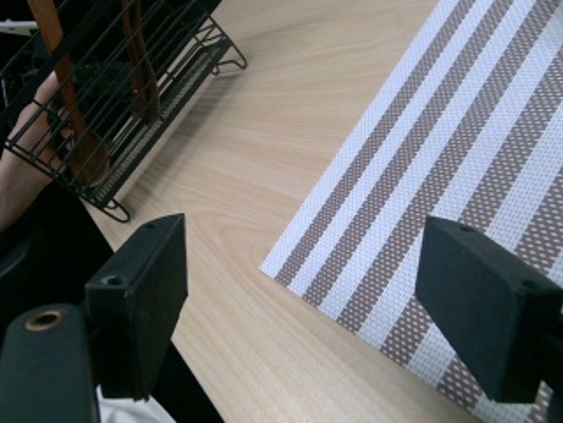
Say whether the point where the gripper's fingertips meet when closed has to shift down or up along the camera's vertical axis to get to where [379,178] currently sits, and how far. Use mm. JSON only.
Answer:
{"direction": "up", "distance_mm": 22}

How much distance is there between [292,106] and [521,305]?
0.235m

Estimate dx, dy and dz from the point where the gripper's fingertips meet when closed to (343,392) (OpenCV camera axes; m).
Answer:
(0.018, 0.058, 0.024)

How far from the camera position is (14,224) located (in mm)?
448

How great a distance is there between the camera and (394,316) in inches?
5.54

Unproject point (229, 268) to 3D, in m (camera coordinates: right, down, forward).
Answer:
(-0.030, 0.033, 0.220)

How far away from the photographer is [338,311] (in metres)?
0.157

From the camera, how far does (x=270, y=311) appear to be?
0.596ft

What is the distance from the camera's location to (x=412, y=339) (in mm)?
132

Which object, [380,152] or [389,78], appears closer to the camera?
[380,152]

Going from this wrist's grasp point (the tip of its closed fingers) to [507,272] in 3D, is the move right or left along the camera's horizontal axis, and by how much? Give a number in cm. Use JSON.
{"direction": "right", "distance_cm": 3.7}

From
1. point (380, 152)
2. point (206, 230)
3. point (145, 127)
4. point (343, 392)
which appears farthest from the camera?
point (145, 127)

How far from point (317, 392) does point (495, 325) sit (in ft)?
0.296

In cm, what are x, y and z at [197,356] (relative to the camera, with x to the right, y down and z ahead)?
(-4.3, 7.5, 19.6)

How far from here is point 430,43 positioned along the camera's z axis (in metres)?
0.217

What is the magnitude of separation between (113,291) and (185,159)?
0.304 m

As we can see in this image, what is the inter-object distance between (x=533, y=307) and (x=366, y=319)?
0.285 feet

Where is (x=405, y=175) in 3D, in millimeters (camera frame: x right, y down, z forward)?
(56, -16, 175)

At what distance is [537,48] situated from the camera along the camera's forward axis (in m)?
0.167

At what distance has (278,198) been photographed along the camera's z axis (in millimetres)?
227

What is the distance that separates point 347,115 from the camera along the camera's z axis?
229mm

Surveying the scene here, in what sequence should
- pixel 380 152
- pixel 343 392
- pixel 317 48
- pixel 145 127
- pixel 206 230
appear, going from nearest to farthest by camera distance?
1. pixel 343 392
2. pixel 380 152
3. pixel 206 230
4. pixel 317 48
5. pixel 145 127

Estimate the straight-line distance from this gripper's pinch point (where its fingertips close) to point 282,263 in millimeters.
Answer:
84

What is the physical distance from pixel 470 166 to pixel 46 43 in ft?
1.006

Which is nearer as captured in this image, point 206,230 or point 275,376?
point 275,376

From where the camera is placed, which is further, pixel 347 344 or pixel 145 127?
pixel 145 127

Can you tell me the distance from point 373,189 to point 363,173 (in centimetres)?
1.4
